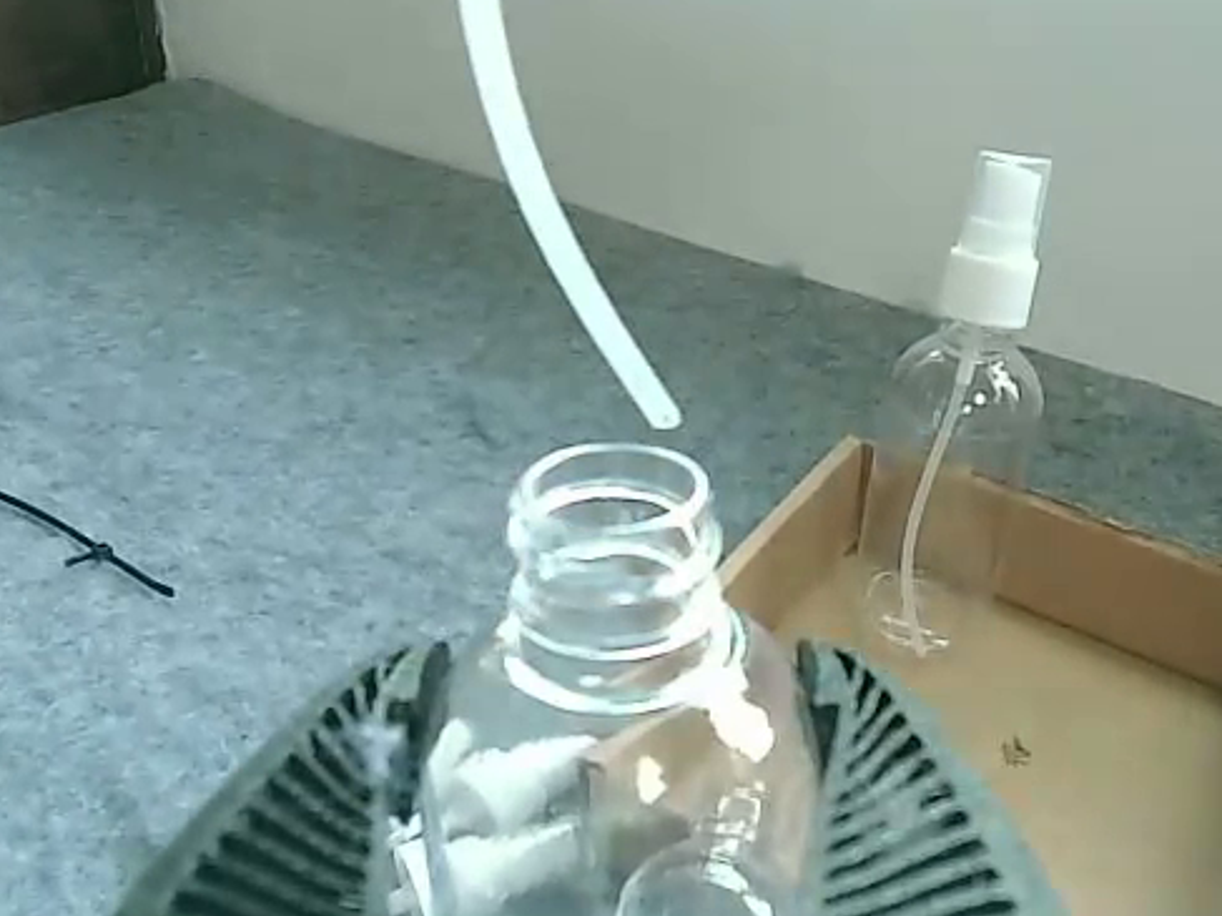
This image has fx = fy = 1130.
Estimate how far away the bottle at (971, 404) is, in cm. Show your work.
Real size ≈ 4.0 cm
Edges: (890, 382), (1038, 422)
Size in pixels = √((1038 - 890)² + (422 - 382)²) = 153 px
Distance from the camera = focal length · real size / size in pixels = 1130 · 4.0 / 153 = 29.5 cm
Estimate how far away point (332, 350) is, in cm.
46.9
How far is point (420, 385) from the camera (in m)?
0.449
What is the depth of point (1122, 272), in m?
0.456
